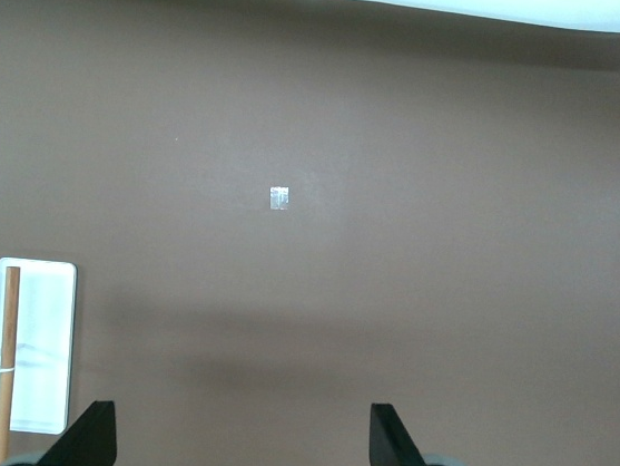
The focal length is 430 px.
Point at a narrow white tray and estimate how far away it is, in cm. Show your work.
Position in the image: (47, 293)
Edge pixels: (26, 431), (37, 260)
Span in the image = √((37 − 26)² + (431 − 260)²) = 171 px
Real span ≈ 24.2 cm
Distance from the camera = focal length × real span / span in the image = 430 × 24.2 / 171 = 60.9 cm
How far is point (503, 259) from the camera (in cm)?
60.2
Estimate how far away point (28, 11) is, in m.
0.589
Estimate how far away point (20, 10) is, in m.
0.589
